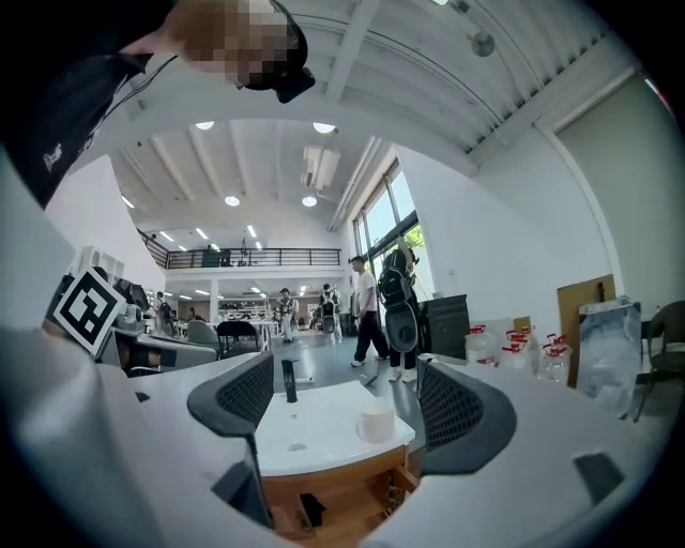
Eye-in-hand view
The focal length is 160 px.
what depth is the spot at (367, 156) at The camera is 3.85 m from the spot at (367, 156).
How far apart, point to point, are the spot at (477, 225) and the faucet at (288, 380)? Roughly 2.56 m.
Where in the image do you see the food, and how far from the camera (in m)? I don't see the food anywhere in the frame.
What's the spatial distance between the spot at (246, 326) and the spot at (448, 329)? ~2.14 m
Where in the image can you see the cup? (375, 421)
